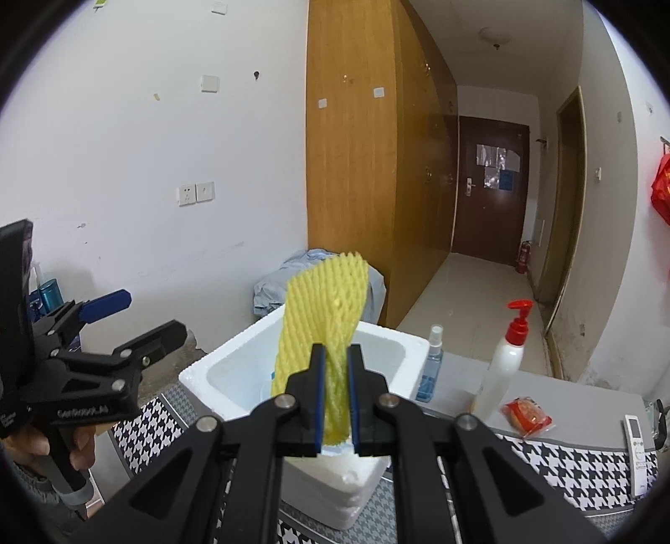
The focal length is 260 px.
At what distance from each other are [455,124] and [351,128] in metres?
2.384

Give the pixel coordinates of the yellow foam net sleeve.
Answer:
(325, 331)

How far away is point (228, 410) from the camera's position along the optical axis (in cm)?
16.2

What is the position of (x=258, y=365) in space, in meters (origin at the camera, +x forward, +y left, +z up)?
(0.262, 0.084, -0.088)

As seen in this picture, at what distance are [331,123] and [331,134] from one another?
0.236 ft

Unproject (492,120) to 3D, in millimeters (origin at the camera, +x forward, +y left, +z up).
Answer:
(2475, -2149, 2252)

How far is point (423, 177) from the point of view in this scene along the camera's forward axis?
5.380ft

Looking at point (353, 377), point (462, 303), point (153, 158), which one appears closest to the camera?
point (353, 377)

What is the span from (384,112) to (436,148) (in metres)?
1.051

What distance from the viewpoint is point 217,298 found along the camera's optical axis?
3.876 ft

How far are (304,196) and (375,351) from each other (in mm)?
1449

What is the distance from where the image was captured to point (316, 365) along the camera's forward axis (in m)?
0.098

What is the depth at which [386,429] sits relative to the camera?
0.068 meters

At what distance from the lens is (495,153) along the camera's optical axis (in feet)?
8.718

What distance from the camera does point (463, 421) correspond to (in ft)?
0.202

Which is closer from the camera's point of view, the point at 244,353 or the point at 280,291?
the point at 244,353

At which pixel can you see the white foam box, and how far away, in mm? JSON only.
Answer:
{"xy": [218, 368], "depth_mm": 212}

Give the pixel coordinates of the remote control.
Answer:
[639,452]

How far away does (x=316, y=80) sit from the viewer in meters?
1.197

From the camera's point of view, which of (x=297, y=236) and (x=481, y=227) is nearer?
(x=297, y=236)
